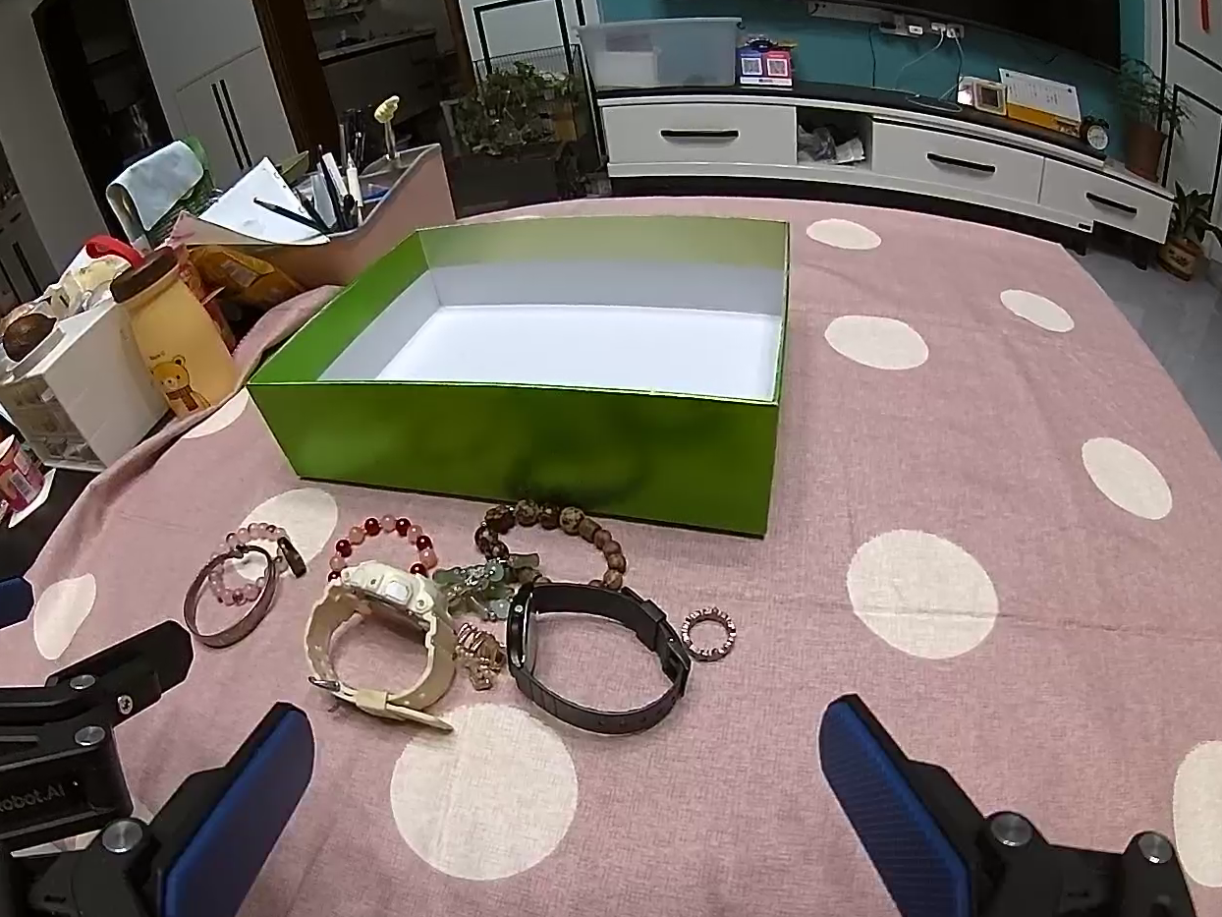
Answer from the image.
Regardless of distance from the camera, which is larger, the cream watch at (384, 591) or the green box at (597, 365)?
a. the cream watch
b. the green box
Answer:
b
Consider the green box at (597, 365). Is the cream watch at (384, 591) to its right or its left in the image?
a. left
b. right
Answer:
a
Using the wrist camera's axes, express the position of the black watch at (619, 604) relative to the cream watch at (384, 591) as left/right, up/down and forward/back distances.
a. left by 91 mm; down by 6 mm; forward by 10 mm
b. right by 91 mm; down by 6 mm; forward by 10 mm
Answer:
b
